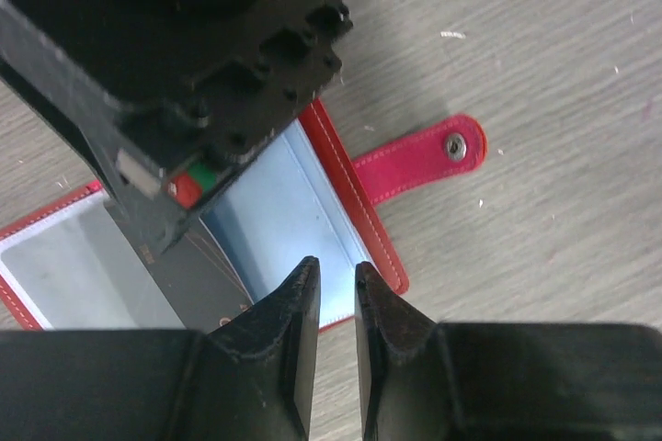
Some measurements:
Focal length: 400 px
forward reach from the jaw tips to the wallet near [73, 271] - 0.6 cm
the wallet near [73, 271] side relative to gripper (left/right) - left
